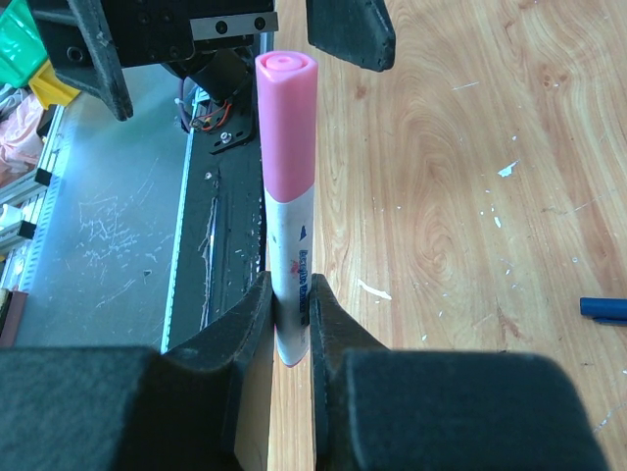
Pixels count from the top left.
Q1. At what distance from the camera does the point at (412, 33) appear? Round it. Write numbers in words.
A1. thirty-nine centimetres

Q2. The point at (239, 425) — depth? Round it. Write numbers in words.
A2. six centimetres

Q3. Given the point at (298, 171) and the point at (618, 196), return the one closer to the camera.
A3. the point at (298, 171)

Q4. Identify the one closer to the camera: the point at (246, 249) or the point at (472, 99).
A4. the point at (472, 99)

